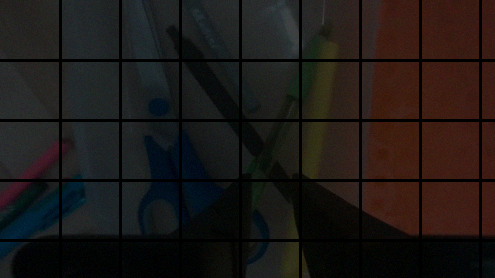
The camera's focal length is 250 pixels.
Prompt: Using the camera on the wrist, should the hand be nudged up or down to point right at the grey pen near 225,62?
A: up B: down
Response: A

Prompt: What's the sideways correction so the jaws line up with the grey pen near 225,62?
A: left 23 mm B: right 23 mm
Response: A

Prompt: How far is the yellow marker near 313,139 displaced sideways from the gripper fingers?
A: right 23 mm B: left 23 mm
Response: A

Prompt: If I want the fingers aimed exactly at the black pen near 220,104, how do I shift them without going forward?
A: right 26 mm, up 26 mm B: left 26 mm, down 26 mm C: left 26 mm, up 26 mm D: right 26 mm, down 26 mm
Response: C

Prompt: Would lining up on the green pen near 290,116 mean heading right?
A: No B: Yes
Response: B

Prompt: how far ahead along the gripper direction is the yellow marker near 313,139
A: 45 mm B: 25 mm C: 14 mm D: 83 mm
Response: B

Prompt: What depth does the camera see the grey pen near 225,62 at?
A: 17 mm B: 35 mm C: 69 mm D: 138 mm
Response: D

